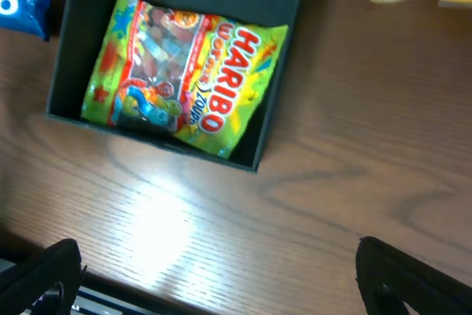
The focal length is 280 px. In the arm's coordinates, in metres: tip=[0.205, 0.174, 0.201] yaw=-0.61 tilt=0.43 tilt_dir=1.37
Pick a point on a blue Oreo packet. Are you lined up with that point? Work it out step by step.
Blue Oreo packet: at (16, 14)
Going straight down, the gripper lands at: (250, 182)
Offset right in the image ~ -0.252 m
Offset up in the image ~ 0.179 m
Image right, in the arm's axes = (cos(yaw), sin(yaw)) = (cos(-0.61), sin(-0.61)) = (0.820, -0.573)
Image up, in the arm's axes = (-sin(yaw), cos(yaw)) = (0.573, 0.820)
Move = offset right * image right + offset up * image up = -0.252 * (0.820, -0.573) + 0.179 * (0.573, 0.820) = (-0.104, 0.291) m
Target = tip + move = (0.205, 0.174) + (-0.104, 0.291) = (0.101, 0.465) m
Distance to move = sqrt((-0.104)**2 + 0.291**2) = 0.309 m
Lined up (within 0.02 m)? 0.309 >= 0.02, so no
